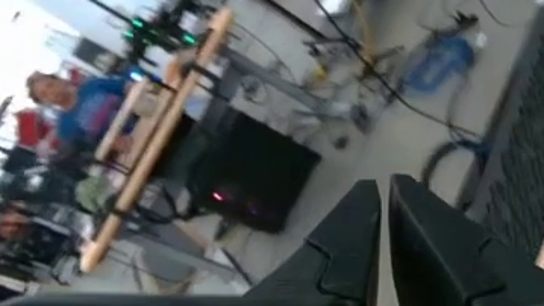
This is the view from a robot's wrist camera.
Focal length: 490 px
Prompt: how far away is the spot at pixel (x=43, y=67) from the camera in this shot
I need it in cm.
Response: 281 centimetres.

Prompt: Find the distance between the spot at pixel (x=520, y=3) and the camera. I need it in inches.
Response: 65 inches.

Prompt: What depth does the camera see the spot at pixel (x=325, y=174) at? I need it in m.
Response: 2.37 metres.

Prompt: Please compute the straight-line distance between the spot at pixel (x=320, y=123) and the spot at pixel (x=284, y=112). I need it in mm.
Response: 266 millimetres.

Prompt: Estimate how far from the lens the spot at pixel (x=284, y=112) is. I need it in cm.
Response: 282 centimetres.

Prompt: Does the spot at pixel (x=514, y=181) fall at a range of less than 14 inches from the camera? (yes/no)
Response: No.

